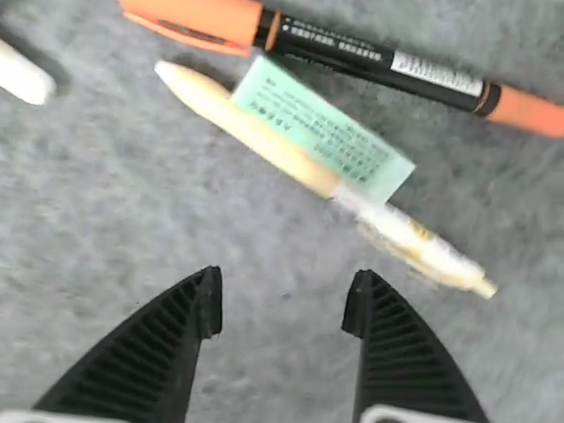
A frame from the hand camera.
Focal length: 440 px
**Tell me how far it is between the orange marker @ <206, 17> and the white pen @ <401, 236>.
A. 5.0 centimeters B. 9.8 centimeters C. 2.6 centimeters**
B

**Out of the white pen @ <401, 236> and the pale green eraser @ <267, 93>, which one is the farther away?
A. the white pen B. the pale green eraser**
A

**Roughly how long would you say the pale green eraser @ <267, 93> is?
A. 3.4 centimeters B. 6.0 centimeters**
B

